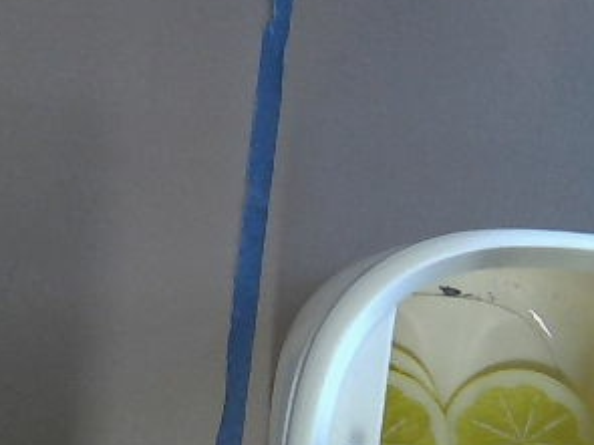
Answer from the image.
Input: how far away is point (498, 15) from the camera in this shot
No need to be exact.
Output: 38 centimetres
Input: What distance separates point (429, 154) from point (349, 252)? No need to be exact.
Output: 5 centimetres
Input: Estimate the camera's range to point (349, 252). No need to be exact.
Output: 37 centimetres
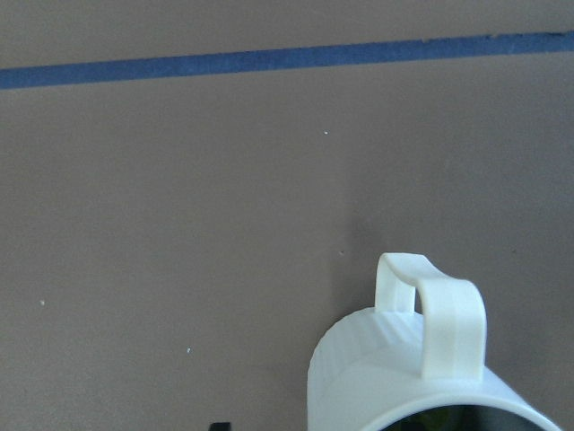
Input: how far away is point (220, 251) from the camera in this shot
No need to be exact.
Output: 21 centimetres
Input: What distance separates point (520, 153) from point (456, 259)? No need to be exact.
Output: 6 centimetres
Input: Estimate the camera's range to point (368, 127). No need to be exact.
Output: 20 centimetres
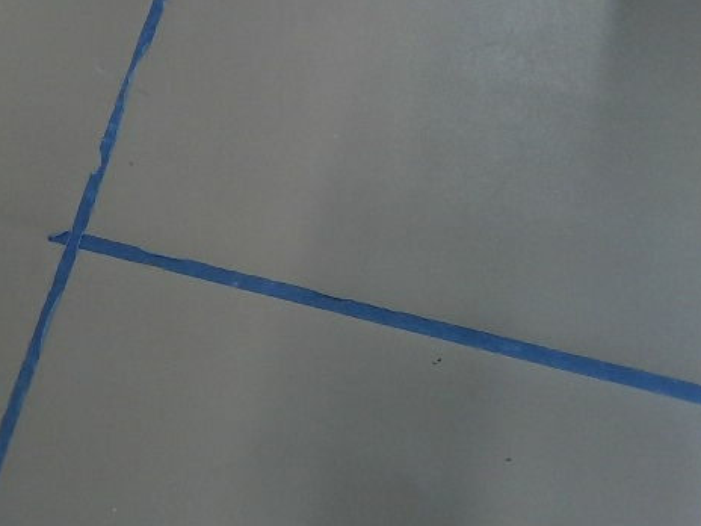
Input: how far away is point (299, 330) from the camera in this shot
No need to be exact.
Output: 42 centimetres
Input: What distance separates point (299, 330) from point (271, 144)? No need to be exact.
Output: 12 centimetres
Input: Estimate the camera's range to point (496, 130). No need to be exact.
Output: 43 centimetres
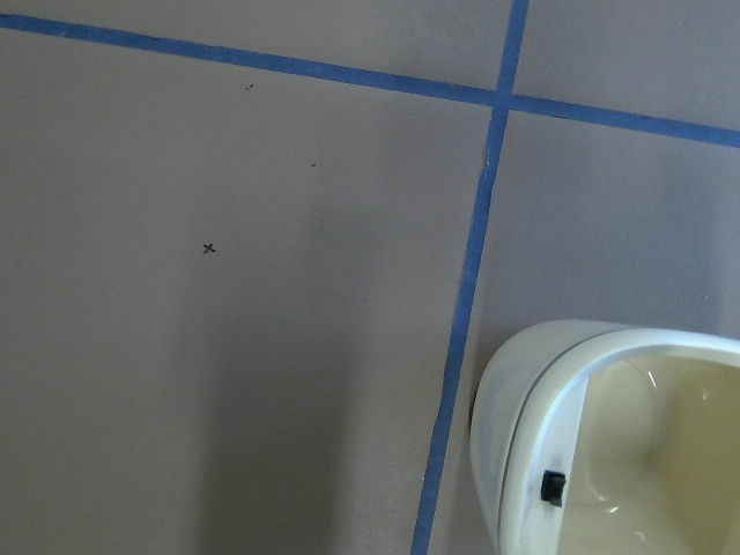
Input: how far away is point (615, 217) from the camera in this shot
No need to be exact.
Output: 33 centimetres
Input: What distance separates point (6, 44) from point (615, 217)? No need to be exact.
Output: 41 centimetres
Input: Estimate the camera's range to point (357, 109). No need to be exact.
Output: 34 centimetres
